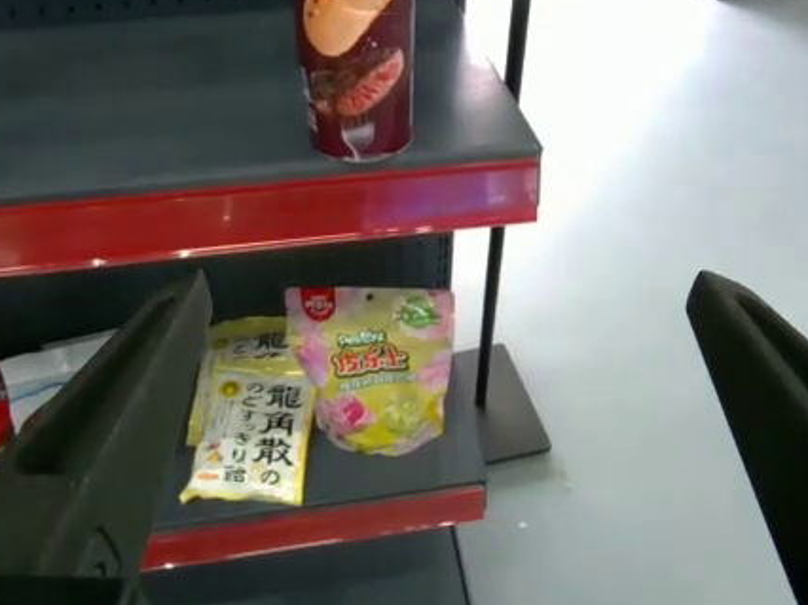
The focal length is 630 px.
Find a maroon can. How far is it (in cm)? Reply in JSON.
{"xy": [357, 59], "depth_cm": 34.1}
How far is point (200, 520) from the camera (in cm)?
68.0
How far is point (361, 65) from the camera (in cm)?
34.4
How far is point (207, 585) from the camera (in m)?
1.014
